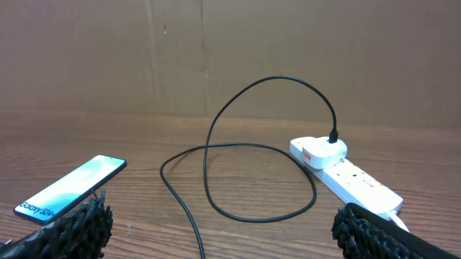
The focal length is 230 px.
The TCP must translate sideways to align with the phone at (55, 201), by 26.3 cm to the left.
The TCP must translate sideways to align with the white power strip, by 18.0 cm to the right.
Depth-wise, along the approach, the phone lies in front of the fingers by 19.8 cm.
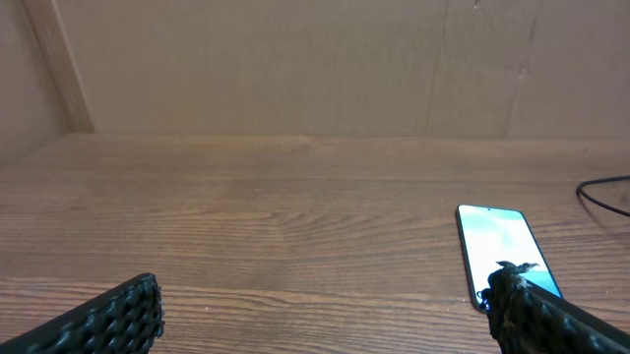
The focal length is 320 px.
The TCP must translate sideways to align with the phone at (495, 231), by 20.1 cm to the right.
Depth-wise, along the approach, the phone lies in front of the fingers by 22.2 cm.
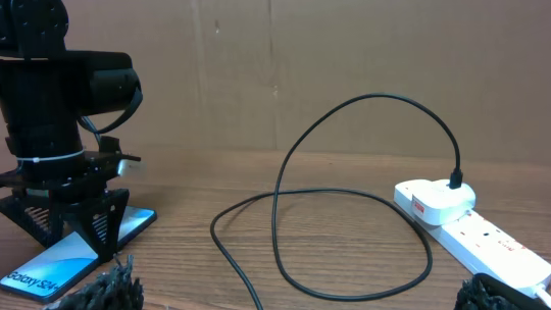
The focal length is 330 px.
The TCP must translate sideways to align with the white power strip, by 18.1 cm to the right.
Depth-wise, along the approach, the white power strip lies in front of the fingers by 19.6 cm.
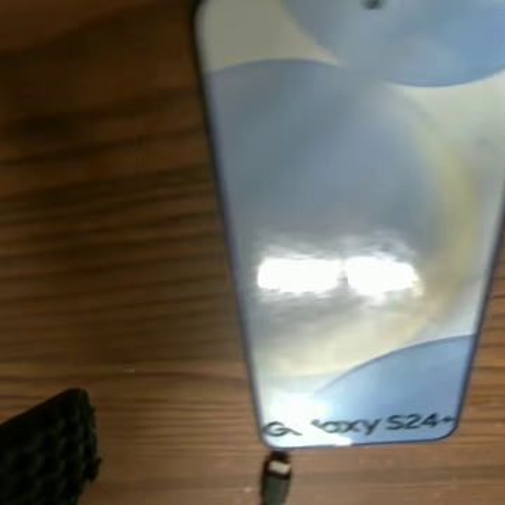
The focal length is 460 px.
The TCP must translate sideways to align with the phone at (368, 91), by 1.3 cm to the right.
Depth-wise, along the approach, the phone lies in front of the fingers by 4.2 cm.
